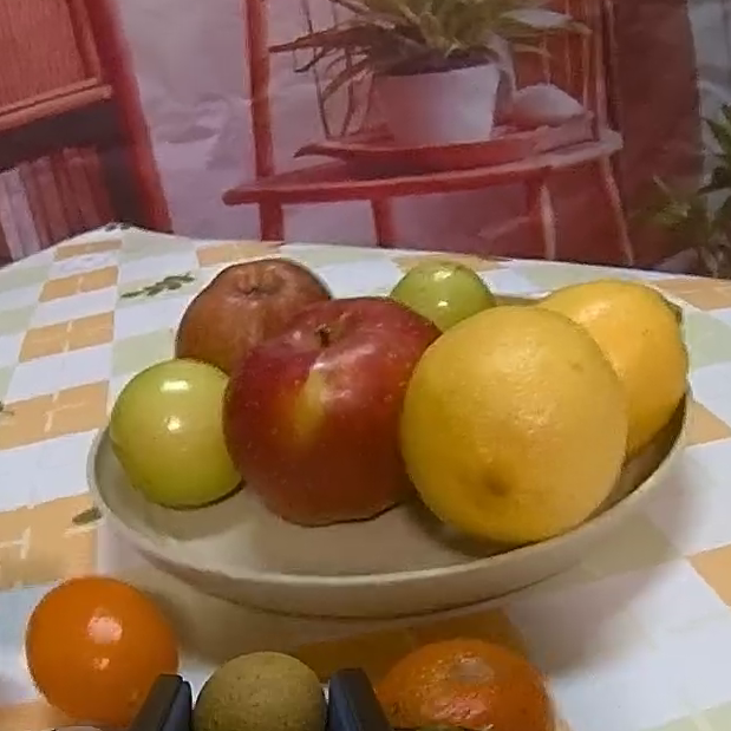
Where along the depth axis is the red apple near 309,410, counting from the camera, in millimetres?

229 millimetres from the camera.

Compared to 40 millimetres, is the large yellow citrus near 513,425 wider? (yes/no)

yes

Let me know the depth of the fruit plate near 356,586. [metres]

It's 0.202 metres away.

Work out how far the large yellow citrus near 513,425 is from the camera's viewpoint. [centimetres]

18.5 centimetres or so.

